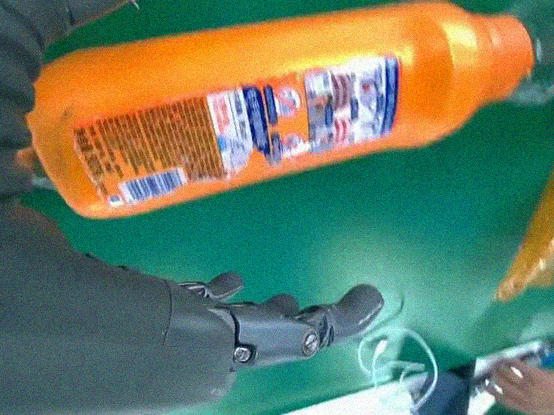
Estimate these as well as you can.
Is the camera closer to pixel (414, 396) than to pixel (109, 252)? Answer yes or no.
no
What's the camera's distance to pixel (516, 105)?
Pixel (516, 105) sits about 28 centimetres away.
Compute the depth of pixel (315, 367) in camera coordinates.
Looks like 52 centimetres.
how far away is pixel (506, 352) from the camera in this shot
64 centimetres, roughly.
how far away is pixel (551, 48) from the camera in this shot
Depth: 26 centimetres.
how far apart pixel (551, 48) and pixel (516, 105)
Just about 4 centimetres.
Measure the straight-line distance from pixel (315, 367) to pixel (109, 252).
Roughly 34 centimetres.
